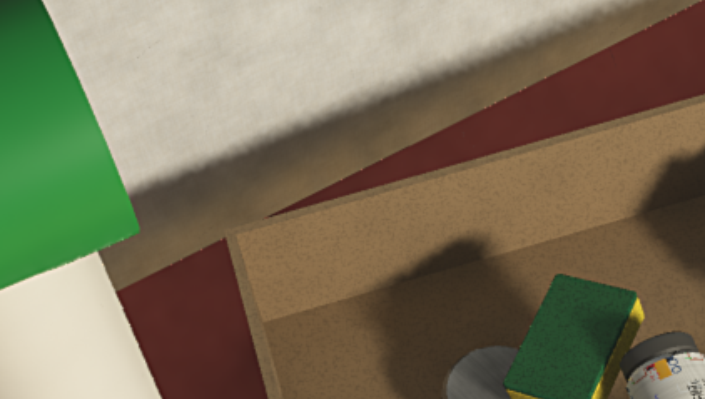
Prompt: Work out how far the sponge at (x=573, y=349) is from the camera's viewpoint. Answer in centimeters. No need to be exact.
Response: 101 centimeters from the camera.

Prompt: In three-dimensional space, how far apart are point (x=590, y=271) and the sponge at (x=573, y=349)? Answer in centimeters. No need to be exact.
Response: It comes to 16 centimeters.

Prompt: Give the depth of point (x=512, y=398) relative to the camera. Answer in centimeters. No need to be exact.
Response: Approximately 102 centimeters.

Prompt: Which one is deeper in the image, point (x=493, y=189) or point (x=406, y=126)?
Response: My answer is point (x=406, y=126).

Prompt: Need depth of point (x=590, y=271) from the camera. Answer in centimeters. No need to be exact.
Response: Close to 116 centimeters.

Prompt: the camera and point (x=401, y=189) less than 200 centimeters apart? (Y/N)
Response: Y

